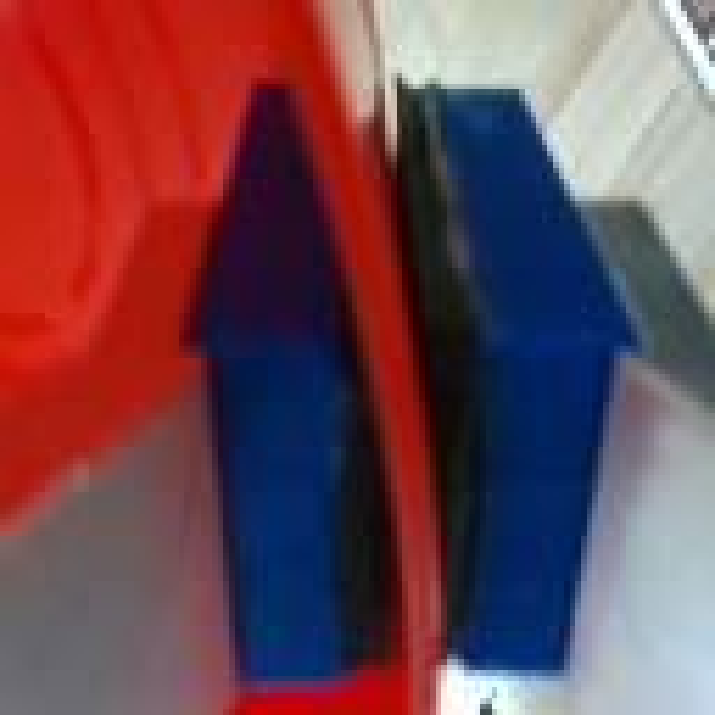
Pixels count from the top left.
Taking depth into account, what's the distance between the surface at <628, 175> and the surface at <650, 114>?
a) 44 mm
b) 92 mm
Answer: a)
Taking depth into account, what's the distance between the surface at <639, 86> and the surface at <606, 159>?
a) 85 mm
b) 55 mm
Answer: b)
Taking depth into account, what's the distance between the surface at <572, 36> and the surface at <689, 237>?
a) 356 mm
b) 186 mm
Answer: b)
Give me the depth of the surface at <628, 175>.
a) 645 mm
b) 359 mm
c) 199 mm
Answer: a)
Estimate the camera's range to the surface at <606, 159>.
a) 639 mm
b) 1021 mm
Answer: a)
